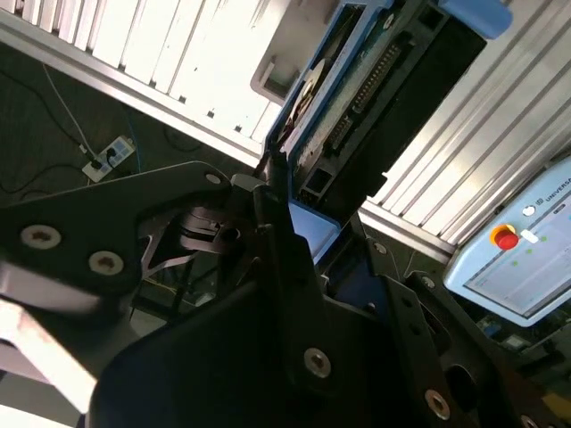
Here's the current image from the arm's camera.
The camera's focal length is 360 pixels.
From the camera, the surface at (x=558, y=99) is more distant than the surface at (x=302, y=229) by 33 cm.
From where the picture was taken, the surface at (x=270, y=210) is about 10 cm away.
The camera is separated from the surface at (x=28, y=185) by 144 cm.
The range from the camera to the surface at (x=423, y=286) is 11 cm.
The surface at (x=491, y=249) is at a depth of 54 cm.
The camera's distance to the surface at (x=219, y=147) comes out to 49 cm.
